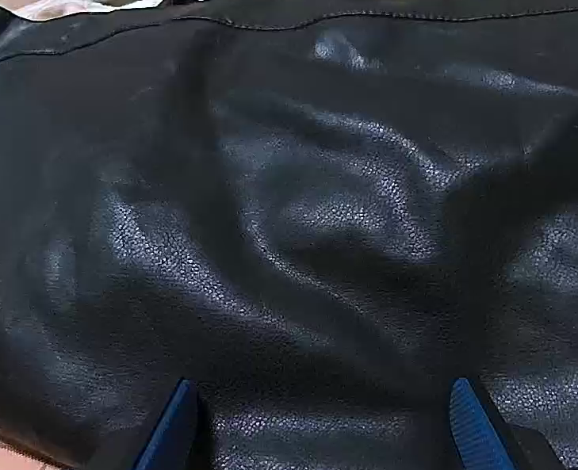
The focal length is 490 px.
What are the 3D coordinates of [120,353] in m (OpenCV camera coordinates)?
(-0.047, 0.032, 0.126)

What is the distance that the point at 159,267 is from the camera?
0.435 feet

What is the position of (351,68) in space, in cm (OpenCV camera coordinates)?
(2.4, -6.5, 18.2)

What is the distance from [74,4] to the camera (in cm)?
40.8

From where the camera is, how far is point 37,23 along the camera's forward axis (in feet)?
0.88

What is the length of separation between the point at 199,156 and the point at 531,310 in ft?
0.37

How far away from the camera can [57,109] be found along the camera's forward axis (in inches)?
7.85

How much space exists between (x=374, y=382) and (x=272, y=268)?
1.61 inches

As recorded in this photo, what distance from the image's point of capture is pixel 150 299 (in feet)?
0.42

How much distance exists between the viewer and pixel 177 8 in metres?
0.24

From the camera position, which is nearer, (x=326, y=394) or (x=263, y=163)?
(x=326, y=394)

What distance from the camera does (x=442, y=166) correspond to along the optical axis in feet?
0.44

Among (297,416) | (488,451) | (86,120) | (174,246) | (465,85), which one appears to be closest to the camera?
(488,451)

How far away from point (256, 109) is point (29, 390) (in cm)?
12.2

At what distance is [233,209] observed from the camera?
0.474 feet

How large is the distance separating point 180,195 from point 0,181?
0.313 feet

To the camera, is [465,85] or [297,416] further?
[465,85]

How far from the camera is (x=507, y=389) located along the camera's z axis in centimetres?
10.4

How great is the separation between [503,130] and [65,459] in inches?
6.64

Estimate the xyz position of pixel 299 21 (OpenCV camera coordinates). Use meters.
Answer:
(0.003, -0.099, 0.210)

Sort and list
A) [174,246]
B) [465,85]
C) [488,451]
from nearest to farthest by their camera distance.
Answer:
[488,451] < [174,246] < [465,85]

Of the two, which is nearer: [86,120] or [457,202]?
[457,202]

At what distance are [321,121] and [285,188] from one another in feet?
0.10
